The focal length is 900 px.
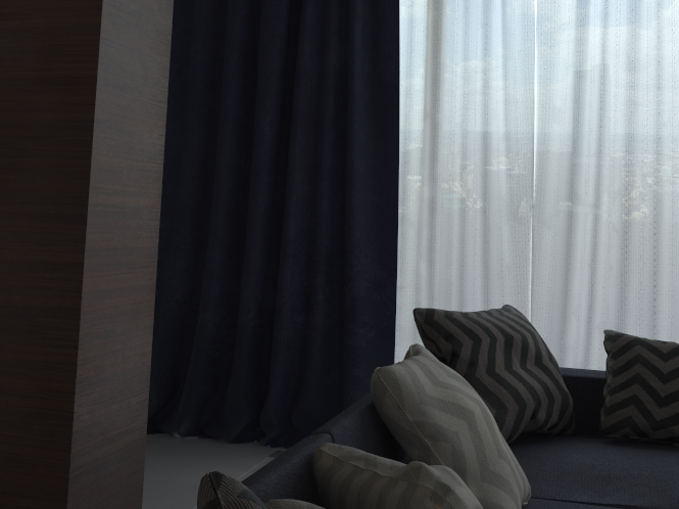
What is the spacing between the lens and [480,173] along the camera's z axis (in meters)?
4.04

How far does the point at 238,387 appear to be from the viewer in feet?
14.0

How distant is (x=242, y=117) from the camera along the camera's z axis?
431cm

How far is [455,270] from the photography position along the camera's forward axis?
4.10 metres

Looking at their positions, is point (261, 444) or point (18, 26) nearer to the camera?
point (18, 26)

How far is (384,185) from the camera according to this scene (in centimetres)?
411

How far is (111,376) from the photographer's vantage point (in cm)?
288

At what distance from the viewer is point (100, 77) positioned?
267 cm

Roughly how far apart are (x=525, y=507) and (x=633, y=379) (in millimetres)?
961

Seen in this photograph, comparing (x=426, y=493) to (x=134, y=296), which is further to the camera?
(x=134, y=296)

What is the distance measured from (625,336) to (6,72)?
89.5 inches

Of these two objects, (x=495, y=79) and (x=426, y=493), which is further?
(x=495, y=79)

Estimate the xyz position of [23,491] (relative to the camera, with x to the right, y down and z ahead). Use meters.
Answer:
(-0.91, 0.67, 2.74)

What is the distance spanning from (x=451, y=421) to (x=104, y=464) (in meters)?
1.27

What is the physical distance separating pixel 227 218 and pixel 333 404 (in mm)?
985

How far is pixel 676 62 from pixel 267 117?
1859 mm

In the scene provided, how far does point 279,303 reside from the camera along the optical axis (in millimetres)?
4189

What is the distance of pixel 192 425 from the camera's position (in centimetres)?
437

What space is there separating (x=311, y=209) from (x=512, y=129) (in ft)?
3.24

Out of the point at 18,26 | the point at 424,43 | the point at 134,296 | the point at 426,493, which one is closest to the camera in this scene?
the point at 426,493

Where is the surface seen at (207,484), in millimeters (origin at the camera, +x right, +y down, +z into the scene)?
(-175, 303, 1260)

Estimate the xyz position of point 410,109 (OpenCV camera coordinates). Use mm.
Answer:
(331, -665, 4118)

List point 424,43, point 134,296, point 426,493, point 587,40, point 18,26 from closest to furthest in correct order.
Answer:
point 426,493
point 18,26
point 134,296
point 587,40
point 424,43
